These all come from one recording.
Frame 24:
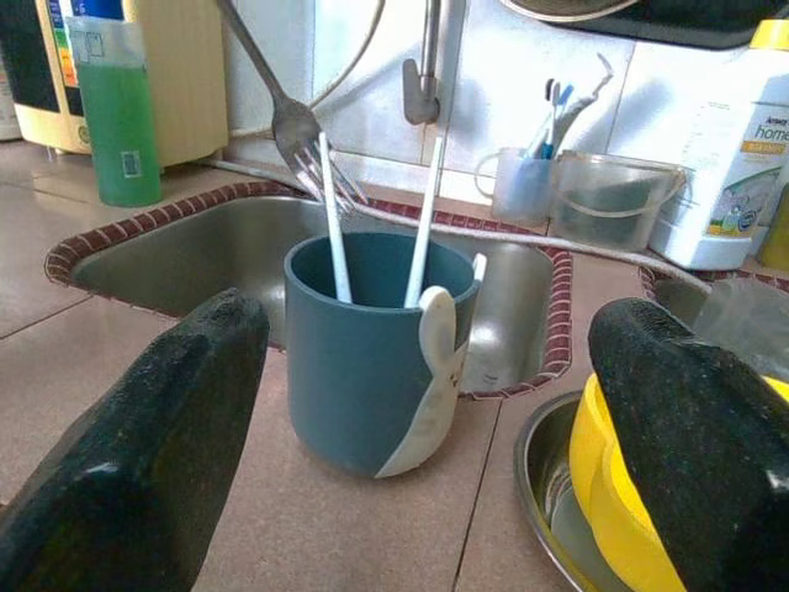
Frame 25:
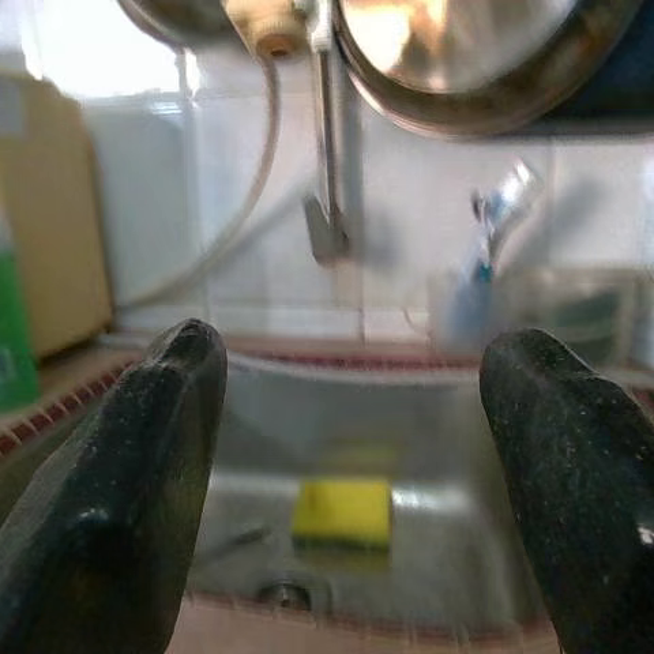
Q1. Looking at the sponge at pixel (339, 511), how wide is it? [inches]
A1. About 2.7 in across.

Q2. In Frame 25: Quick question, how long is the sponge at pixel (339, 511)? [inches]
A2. 3.9 in.

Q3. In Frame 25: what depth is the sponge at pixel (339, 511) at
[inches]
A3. Around 21.3 in.

